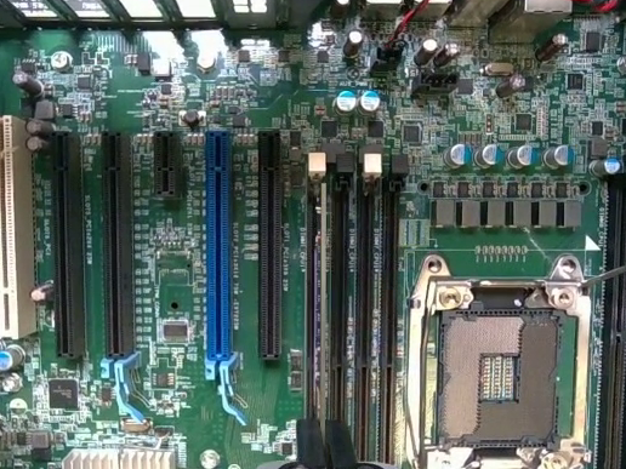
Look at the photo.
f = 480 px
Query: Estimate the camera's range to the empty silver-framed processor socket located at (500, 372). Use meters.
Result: 0.202 m.
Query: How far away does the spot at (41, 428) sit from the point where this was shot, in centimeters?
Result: 19.1 cm.
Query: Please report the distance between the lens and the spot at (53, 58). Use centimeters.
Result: 18.9 cm.
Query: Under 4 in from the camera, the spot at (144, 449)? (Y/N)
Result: N.
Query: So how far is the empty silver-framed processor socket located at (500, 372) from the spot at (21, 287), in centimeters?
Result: 19.8 cm.
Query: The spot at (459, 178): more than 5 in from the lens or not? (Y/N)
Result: Y.
